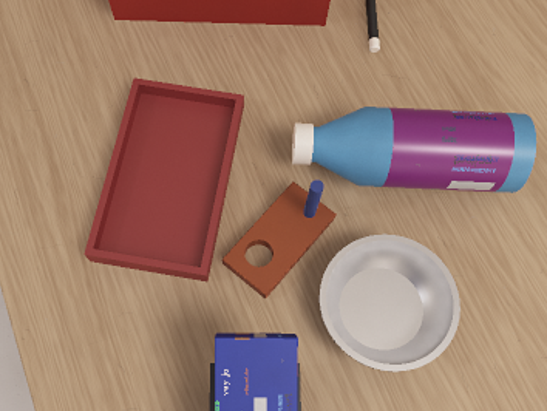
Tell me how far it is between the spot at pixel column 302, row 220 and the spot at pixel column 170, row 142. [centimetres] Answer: 12.2cm
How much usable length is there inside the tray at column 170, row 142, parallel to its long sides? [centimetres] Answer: 14.0cm
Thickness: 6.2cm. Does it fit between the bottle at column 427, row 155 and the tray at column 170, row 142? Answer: nope
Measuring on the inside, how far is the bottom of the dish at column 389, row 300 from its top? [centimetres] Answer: 2.4cm
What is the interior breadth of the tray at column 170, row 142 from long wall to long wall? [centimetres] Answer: 7.9cm
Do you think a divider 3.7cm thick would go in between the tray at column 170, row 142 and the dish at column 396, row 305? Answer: yep
